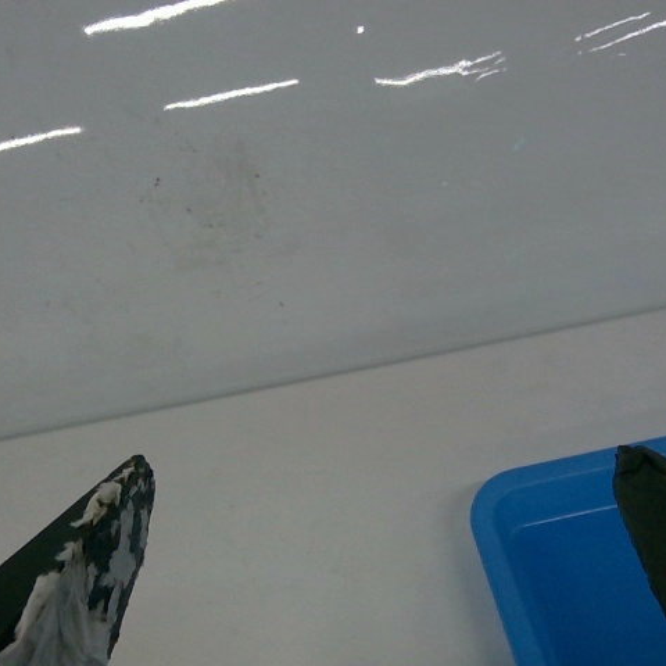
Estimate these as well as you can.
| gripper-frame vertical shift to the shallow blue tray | Down 20.6 centimeters |
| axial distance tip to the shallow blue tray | 14.2 centimeters |
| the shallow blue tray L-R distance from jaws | Right 10.6 centimeters |
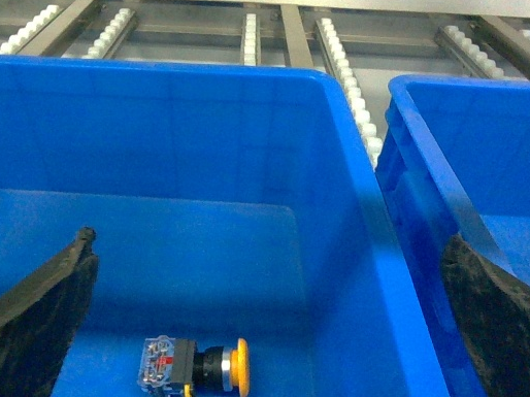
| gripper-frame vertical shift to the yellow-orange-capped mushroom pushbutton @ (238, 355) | Down 19.8 centimeters |
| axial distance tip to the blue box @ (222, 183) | 29.3 centimeters |
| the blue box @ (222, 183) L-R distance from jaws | Left 2.4 centimeters |
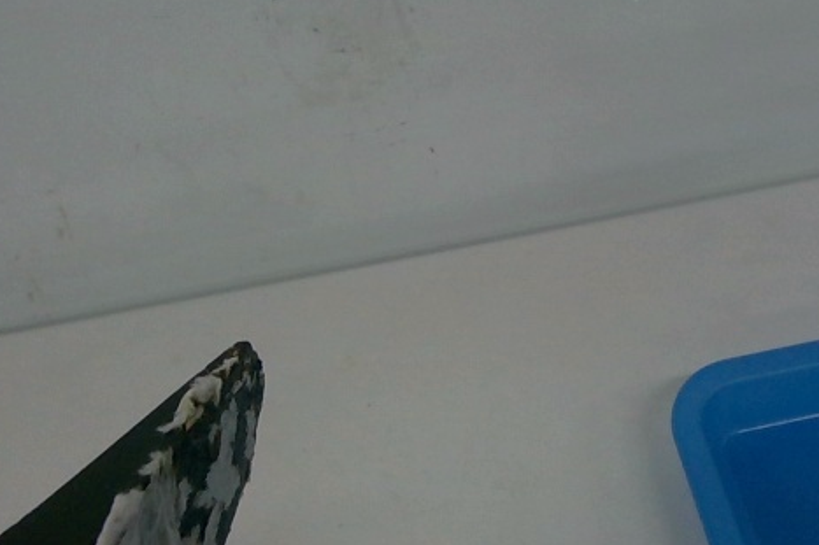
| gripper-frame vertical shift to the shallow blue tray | Down 19.1 centimeters |
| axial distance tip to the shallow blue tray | 16.7 centimeters |
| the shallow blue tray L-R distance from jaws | Right 13.4 centimeters |
